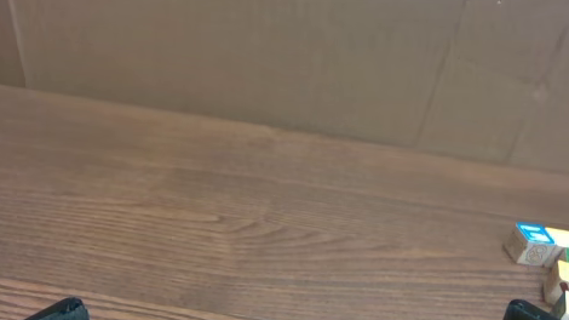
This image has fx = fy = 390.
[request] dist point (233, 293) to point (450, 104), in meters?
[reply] The distance of point (233, 293) from point (450, 104) is about 0.443 meters.
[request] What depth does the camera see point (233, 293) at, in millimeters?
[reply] The distance between the lens and point (233, 293) is 311 millimeters.
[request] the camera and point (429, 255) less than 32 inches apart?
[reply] Yes
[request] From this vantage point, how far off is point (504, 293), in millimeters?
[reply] The depth of point (504, 293) is 348 millimeters.
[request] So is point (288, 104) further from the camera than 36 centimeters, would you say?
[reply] Yes
